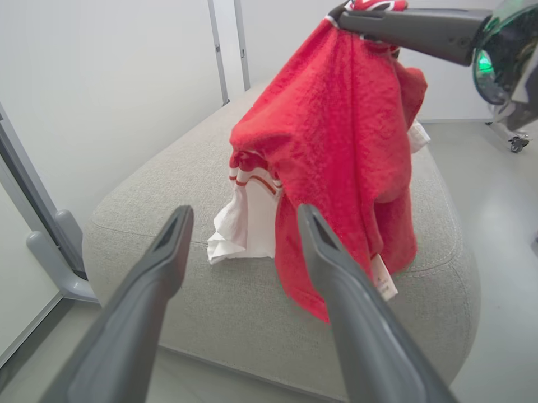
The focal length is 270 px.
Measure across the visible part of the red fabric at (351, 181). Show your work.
True size: about 15.3 cm
Edge pixels: (255, 102), (413, 231)
Size in the image = sqrt((413 - 255)^2 + (231 - 102)^2) = 204 px
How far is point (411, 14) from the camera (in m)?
0.149
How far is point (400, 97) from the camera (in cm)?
16.8
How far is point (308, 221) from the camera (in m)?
0.094
